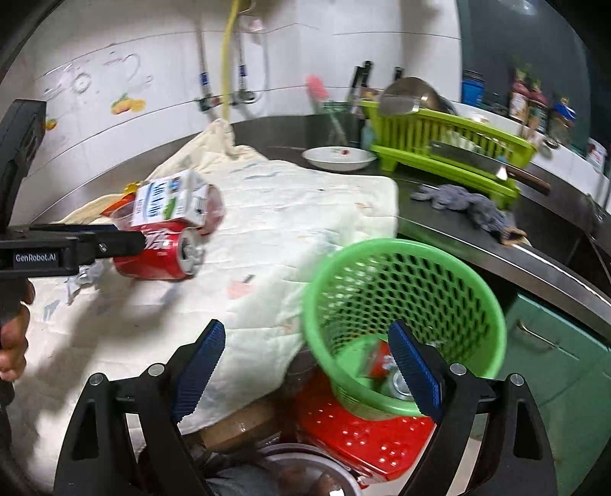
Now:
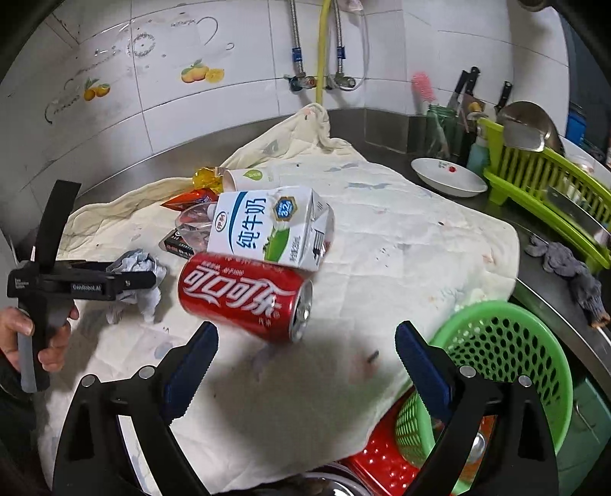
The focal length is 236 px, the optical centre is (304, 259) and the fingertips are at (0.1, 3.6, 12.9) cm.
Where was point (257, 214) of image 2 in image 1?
[160, 194]
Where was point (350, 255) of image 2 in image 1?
[237, 221]
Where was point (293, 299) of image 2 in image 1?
[179, 236]
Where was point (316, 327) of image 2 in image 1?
[206, 268]
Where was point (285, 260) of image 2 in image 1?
[174, 215]
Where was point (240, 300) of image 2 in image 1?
[147, 244]
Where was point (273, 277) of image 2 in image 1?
[167, 226]
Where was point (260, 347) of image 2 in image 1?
[167, 287]
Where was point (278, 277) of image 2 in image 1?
[171, 226]
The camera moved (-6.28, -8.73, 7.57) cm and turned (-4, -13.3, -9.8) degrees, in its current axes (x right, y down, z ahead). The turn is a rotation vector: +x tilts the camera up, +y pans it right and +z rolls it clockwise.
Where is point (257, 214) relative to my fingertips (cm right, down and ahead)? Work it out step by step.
Match in image 1: (160, 194)
Lens distortion: too large to triangulate
Depth by eye ≈ 20.1 cm
Right of the camera = (x - centre x) * depth / focal length = (257 - 304) * 20.1 / 236 = -4.0 cm
Down from the camera = (y - centre y) * depth / focal length = (214 - 259) * 20.1 / 236 = -3.8 cm
From the fingertips = (right, down, depth) - fingertips = (-4.0, -3.8, 20.1) - (0.1, 3.6, 12.9) = (-4.1, -7.4, 7.2) cm
Is that point where the fingertips would close? no
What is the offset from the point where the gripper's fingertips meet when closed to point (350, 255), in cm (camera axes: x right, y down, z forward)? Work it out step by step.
Match in image 1: (237, 221)
Lens distortion: small
Corrected for the turn = (237, 221) rotated by (4, 13.3, 9.8) degrees = (301, 199)
Disparity in y = 199 - 255 = -56 px
Pixels from centre = 199 - 259 = -60 px
Depth = (focal length * move down - pixels from centre * move ahead) / disparity = (236 * (-8.73) - (-60) * 7.57) / (-56) = (-2060.28 - (-454.2)) / (-56) = -1606.08 / (-56) = 28.7 cm
Right of the camera = (x - centre x) * depth / focal length = (350 - 304) * 28.7 / 236 = 5.6 cm
Down from the camera = (y - centre y) * depth / focal length = (255 - 259) * 28.7 / 236 = -0.5 cm
From the fingertips = (right, down, depth) - fingertips = (5.6, -0.5, 28.7) - (0.1, 3.6, 12.9) = (5.5, -4.1, 15.8) cm
Is that point where the fingertips would close? no
